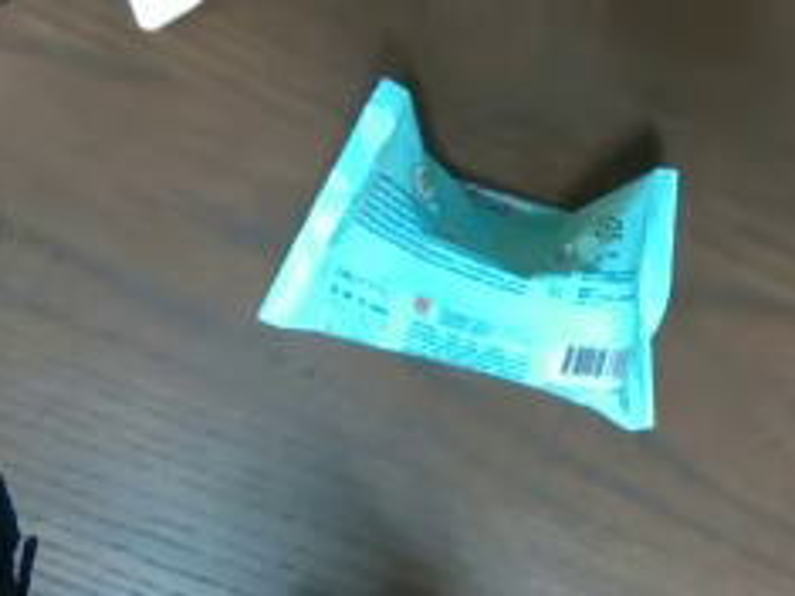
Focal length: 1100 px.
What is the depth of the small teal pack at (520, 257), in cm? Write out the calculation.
Actual size: about 11.7 cm
Edge pixels: (315, 197), (669, 302)
Size in pixels = sqrt((669 - 315)^2 + (302 - 197)^2) = 369 px
Depth = focal length * actual size / size in pixels = 1100 * 11.7 / 369 = 34.9 cm
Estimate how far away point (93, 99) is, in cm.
36.8
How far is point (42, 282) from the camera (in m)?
0.354
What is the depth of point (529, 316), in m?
0.335
